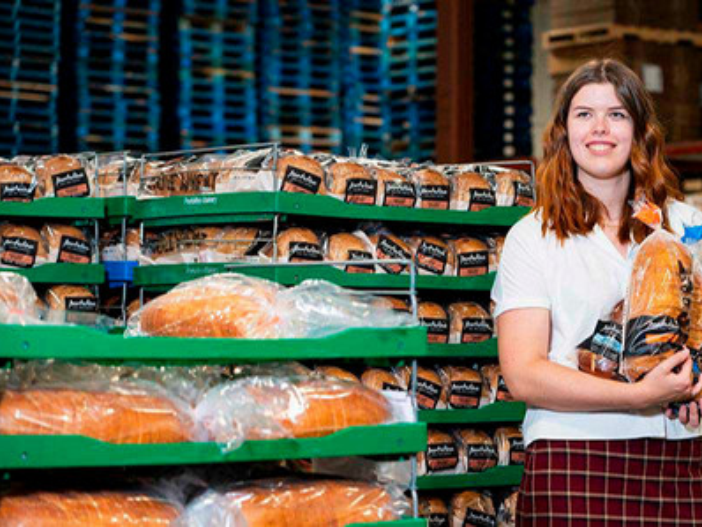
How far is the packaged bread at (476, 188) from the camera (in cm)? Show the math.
Edges: (452, 191), (494, 191)
Actual span ≈ 14.1 cm
Span in pixels = 494 - 452 = 42 px
Focal length ≈ 1410 px
Distance from the camera = focal length · actual span / span in pixels = 1410 · 14.1 / 42 = 473.4 cm
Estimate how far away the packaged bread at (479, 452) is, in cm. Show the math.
Edges: (471, 427), (482, 471)
Actual span ≈ 14.5 cm
Span in pixels = √((482 - 471)² + (471 - 427)²) = 45 px
Distance from the camera = focal length · actual span / span in pixels = 1410 · 14.5 / 45 = 454.3 cm
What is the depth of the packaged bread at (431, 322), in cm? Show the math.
Edges: (433, 302), (433, 343)
Actual span ≈ 13.2 cm
Span in pixels = 343 - 302 = 41 px
Distance from the camera = focal length · actual span / span in pixels = 1410 · 13.2 / 41 = 454.0 cm
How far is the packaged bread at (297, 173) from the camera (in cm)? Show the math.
Edges: (276, 173), (324, 173)
Actual span ≈ 14.9 cm
Span in pixels = 324 - 276 = 48 px
Distance from the camera = focal length · actual span / span in pixels = 1410 · 14.9 / 48 = 437.7 cm
